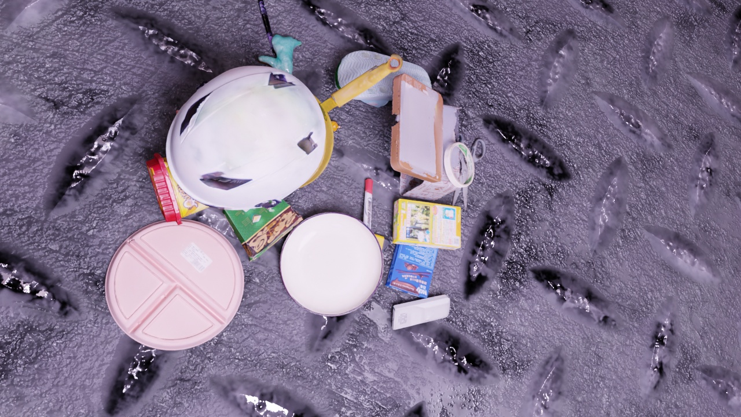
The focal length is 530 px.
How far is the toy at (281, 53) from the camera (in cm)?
107.2
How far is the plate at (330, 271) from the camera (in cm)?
99.2
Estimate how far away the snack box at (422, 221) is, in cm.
106.9
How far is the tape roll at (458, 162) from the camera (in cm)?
101.0
